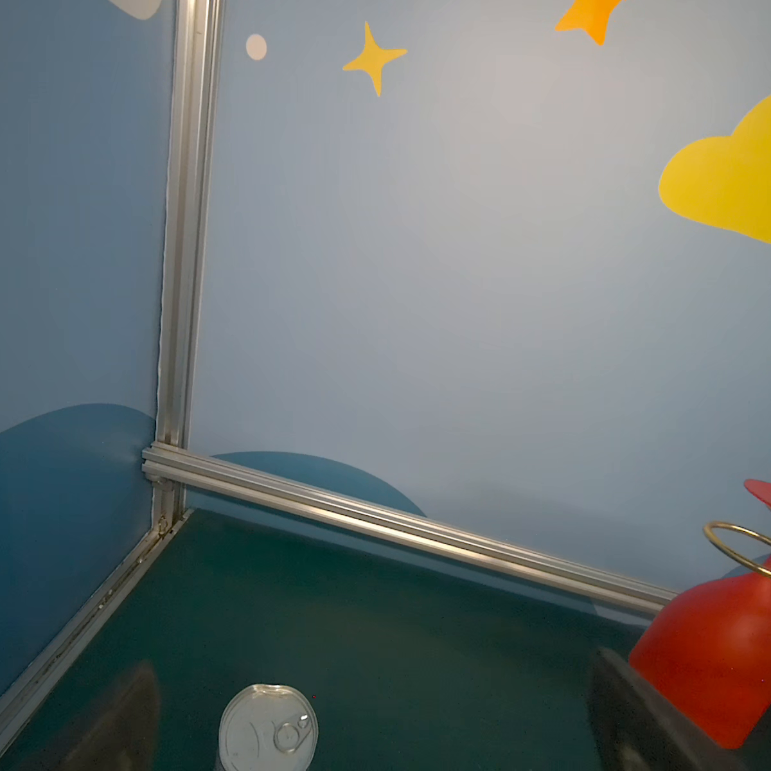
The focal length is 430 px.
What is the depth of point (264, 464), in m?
0.60
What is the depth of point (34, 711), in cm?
33.7
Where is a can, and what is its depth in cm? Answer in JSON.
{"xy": [268, 724], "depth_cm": 31.4}
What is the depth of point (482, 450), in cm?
56.3
